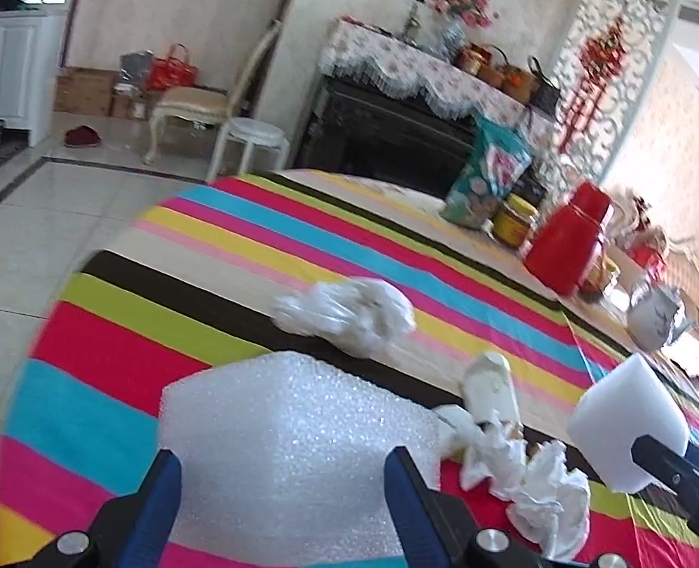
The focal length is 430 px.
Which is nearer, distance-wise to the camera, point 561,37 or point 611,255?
point 561,37

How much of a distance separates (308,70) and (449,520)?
274.6 centimetres

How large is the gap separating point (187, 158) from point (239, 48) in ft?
4.511

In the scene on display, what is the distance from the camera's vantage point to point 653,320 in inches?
32.27

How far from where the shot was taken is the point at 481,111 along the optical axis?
2.433 meters

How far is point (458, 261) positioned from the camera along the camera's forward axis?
0.722m

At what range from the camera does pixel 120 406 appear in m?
0.247

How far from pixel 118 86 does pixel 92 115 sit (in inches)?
13.48

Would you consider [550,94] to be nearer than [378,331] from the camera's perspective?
No

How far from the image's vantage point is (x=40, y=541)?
5.95 inches

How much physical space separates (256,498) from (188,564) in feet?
0.471

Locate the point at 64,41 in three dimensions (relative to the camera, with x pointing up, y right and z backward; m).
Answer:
(2.409, -2.457, -2.912)

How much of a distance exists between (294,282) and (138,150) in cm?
278.8

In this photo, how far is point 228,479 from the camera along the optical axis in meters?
0.098

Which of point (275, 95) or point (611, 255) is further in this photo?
point (611, 255)

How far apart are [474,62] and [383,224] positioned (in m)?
2.164

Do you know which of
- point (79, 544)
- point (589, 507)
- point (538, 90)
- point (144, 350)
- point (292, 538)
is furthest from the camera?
point (538, 90)

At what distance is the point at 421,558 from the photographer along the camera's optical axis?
7.7cm

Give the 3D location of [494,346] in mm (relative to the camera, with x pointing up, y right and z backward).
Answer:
(-74, 186, -525)

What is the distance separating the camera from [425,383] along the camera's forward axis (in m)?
0.403

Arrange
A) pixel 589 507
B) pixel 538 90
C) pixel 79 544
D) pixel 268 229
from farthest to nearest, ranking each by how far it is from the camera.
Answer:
pixel 538 90 → pixel 268 229 → pixel 589 507 → pixel 79 544

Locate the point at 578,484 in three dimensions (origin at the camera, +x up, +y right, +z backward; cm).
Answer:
(-14.5, 18.6, -27.8)

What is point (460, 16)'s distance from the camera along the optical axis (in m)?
2.218
